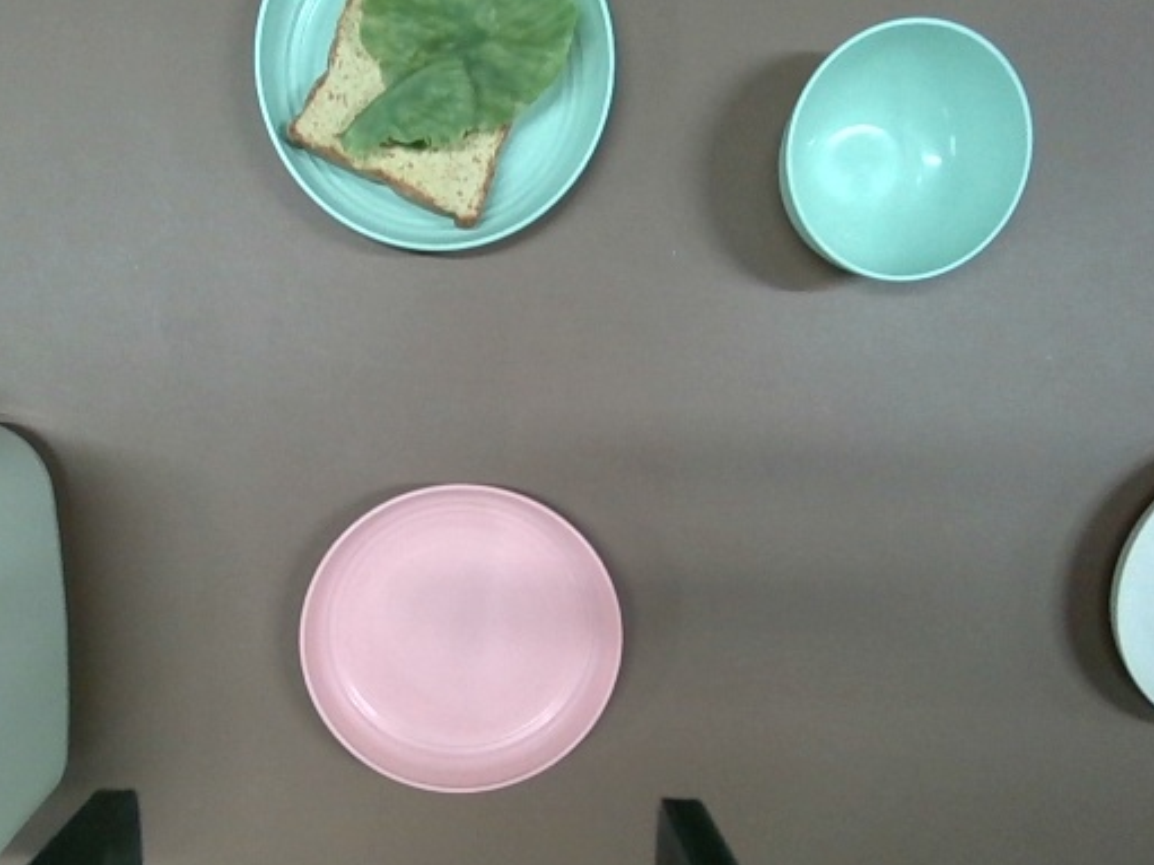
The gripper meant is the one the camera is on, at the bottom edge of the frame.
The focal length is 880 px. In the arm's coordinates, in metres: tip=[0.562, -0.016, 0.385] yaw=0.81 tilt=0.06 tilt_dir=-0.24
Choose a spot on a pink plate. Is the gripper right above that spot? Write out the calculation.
Pink plate: at (461, 638)
Going straight down, the gripper lands at: (422, 528)
Offset right in the picture ≈ 0.024 m
Offset up in the picture ≈ -0.071 m
Picture right, in the arm's axes = (cos(yaw), sin(yaw)) = (cos(0.81), sin(0.81)) = (0.689, 0.724)
Picture up, in the arm's axes = (-sin(yaw), cos(yaw)) = (-0.724, 0.689)
Move = offset right * picture right + offset up * picture up = 0.024 * (0.689, 0.724) + (-0.071) * (-0.724, 0.689) = (0.068, -0.032) m
Target = tip + move = (0.562, -0.016) + (0.068, -0.032) = (0.630, -0.048) m
Distance to move = sqrt(0.068^2 + (-0.032)^2) = 0.075 m
Lined up (within 0.02 m)? 0.075 >= 0.02, so no
